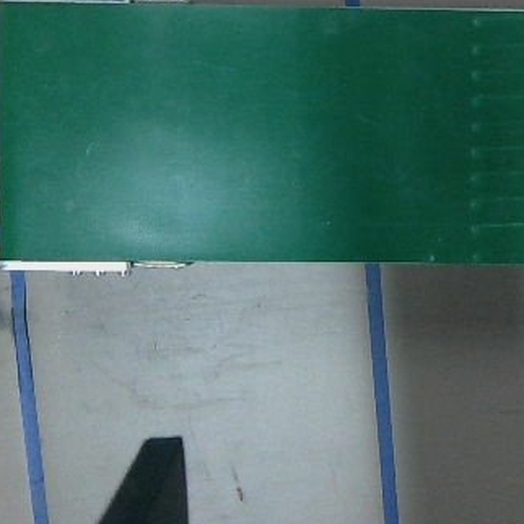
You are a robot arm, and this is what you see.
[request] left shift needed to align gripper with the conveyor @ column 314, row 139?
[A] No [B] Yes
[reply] B
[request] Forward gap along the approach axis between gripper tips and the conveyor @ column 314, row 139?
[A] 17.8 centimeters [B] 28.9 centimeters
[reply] B
